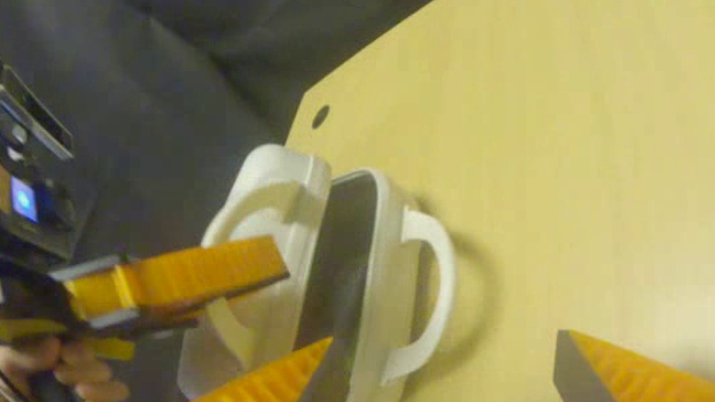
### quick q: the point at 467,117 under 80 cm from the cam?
yes

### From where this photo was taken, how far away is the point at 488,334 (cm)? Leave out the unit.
33

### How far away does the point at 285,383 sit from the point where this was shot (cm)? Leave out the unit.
13

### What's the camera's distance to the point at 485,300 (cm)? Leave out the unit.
34

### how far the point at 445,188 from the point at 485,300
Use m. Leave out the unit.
0.15

